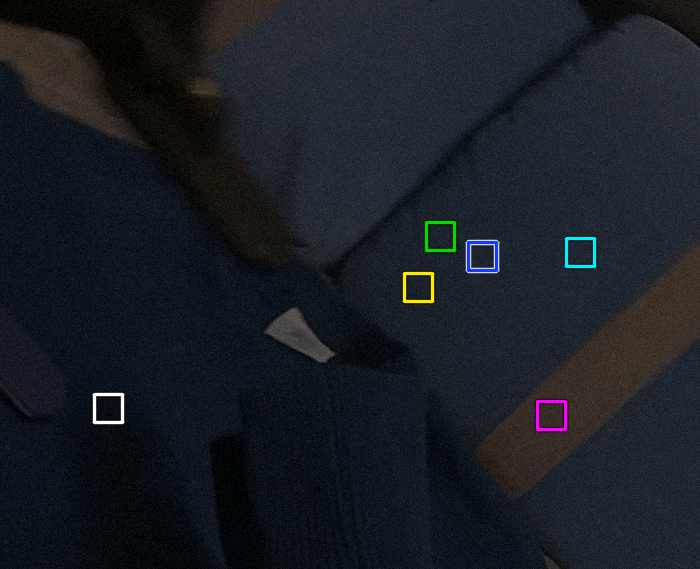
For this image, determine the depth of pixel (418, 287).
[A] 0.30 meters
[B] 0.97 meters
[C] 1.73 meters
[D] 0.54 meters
D
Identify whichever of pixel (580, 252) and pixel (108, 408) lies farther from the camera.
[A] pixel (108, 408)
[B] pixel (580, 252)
B
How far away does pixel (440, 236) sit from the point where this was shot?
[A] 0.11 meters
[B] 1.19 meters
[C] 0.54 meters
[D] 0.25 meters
C
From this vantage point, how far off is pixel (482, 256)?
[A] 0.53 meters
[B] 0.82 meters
A
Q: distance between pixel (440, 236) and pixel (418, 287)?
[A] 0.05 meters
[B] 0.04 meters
B
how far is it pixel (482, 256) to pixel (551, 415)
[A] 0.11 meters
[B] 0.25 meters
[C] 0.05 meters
A
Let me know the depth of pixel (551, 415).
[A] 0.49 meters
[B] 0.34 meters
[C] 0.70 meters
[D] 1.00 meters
A
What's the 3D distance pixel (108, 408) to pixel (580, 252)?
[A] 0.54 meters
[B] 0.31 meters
B
